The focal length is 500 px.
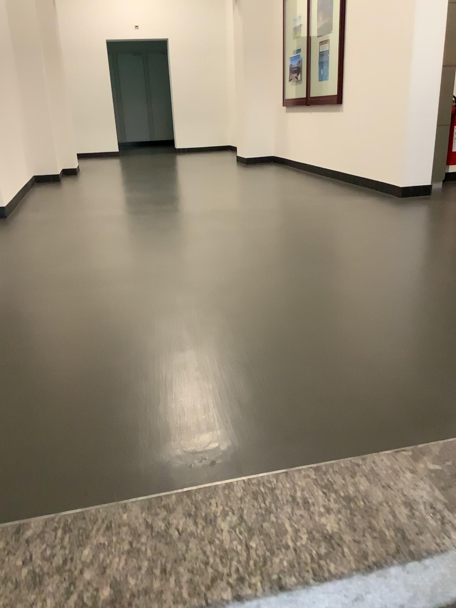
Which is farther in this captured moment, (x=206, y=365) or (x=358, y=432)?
(x=206, y=365)

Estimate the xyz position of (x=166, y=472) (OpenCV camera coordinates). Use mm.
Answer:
(-147, 423, 1216)

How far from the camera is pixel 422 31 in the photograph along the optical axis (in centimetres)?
410

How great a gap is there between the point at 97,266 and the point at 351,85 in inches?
129

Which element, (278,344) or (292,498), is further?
(278,344)

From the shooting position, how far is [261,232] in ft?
11.5

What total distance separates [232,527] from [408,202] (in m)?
3.86

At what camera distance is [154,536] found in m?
1.04

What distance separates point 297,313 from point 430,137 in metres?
3.02

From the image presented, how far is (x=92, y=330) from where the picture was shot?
6.79 ft

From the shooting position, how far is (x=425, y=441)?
1.29 m

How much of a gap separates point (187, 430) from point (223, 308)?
91cm

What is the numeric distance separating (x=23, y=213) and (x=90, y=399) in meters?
3.49

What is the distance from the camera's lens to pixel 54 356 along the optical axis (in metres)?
1.85

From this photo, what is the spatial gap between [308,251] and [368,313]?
0.99m

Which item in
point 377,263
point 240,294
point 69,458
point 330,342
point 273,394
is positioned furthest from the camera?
point 377,263

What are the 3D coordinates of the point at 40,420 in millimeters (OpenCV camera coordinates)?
(-538, 355, 1451)

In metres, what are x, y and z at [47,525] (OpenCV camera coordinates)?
(-0.38, 0.49, 1.08)

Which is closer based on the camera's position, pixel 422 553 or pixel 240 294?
pixel 422 553

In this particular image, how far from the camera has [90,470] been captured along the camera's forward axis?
1.24 m

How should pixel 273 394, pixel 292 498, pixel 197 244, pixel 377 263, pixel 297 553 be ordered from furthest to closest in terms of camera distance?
pixel 197 244
pixel 377 263
pixel 273 394
pixel 292 498
pixel 297 553

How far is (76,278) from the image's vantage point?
2.76 metres

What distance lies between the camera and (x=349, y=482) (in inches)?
45.6
